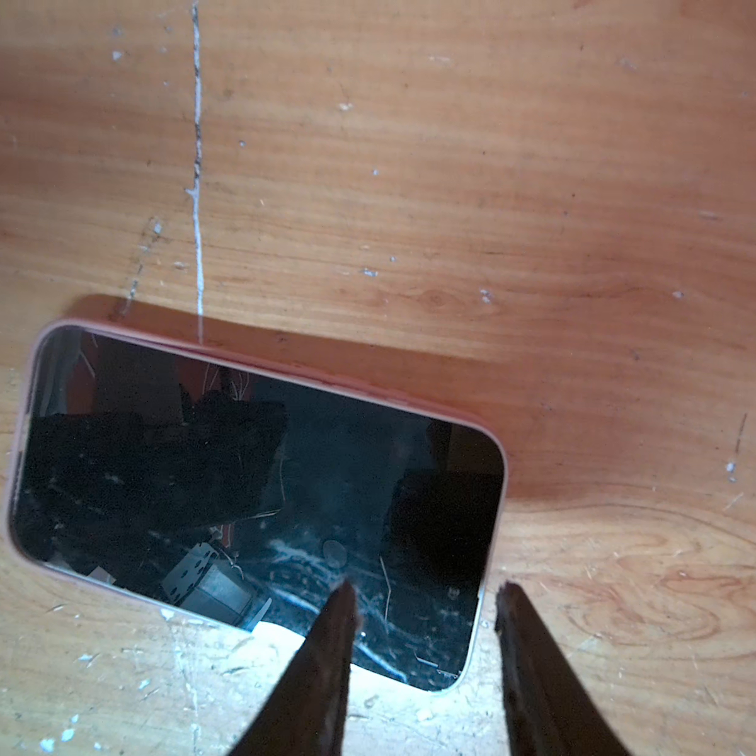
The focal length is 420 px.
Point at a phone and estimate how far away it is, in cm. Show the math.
Pixel: (211, 484)
Opposite edges: (17, 434), (485, 565)
Span in the image = √((485 − 17)² + (565 − 434)²) = 486 px
Physical span ≈ 15.6 cm
Distance from the camera = focal length × physical span ÷ span in the image = 420 × 15.6 ÷ 486 = 13.5 cm
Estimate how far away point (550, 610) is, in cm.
13.3
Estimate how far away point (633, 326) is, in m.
0.129
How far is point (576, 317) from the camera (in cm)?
13.0
